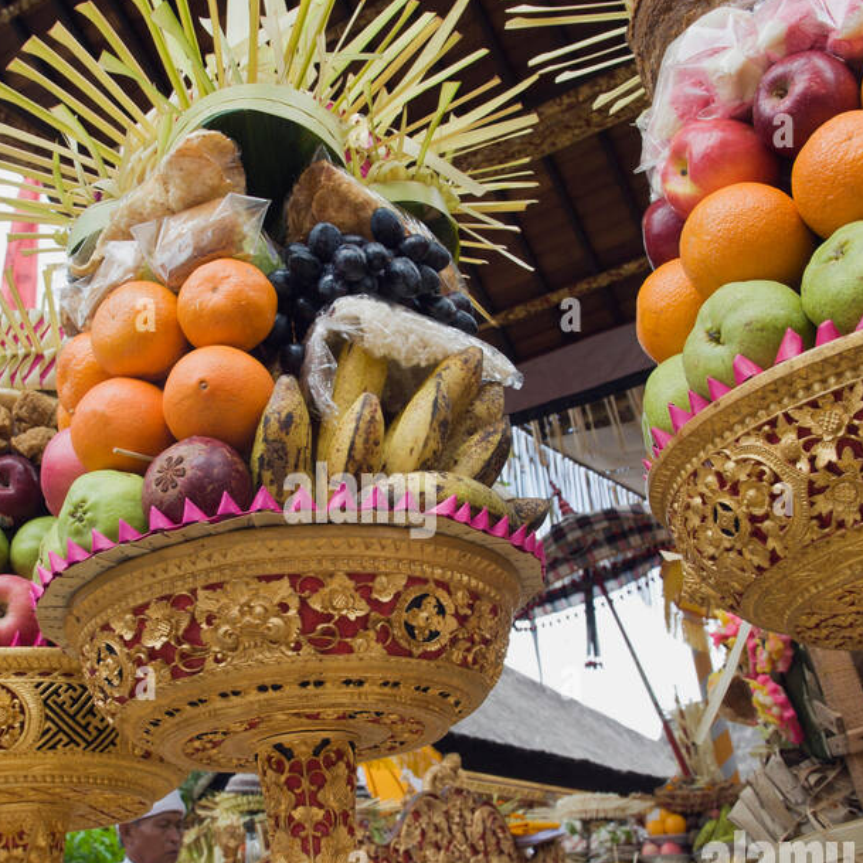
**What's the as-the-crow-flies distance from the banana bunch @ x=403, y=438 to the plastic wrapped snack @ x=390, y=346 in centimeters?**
Straight line: 7.5 centimeters.

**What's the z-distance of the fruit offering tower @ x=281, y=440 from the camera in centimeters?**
100.0 centimeters.

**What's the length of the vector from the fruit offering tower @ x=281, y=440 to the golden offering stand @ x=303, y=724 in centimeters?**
It comes to 21.5 centimeters.

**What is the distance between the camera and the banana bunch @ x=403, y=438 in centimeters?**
Around 104.7 centimeters.

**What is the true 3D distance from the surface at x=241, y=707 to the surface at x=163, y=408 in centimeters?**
Roughly 23.1 centimeters.

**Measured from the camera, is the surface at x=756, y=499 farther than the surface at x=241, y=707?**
no

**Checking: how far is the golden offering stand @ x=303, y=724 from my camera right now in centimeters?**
About 105.7 centimeters.

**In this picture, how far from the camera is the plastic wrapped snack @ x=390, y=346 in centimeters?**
That's 106.8 centimeters.

